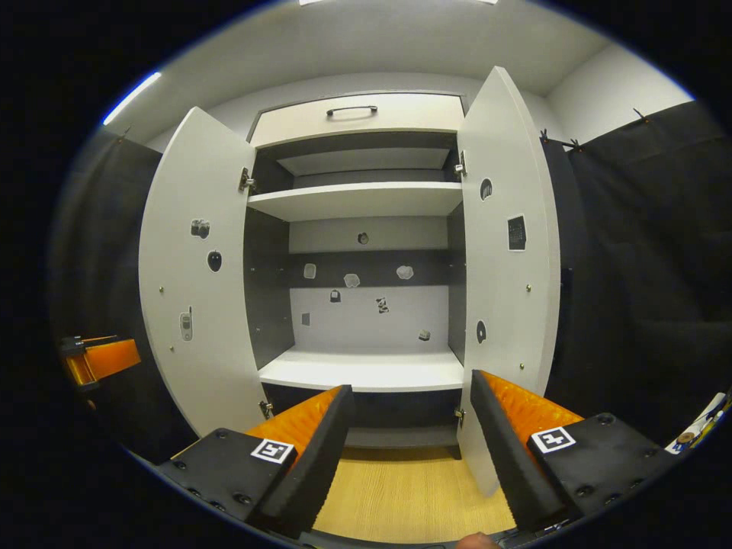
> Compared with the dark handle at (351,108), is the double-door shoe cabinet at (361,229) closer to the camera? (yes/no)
No
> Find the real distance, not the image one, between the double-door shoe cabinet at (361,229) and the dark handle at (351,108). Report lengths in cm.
51.5 centimeters
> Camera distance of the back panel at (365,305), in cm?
92.7 centimeters
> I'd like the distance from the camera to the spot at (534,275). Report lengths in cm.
22.5 centimeters
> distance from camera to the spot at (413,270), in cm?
90.5 centimeters
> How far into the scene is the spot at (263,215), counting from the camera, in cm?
68.2 centimeters
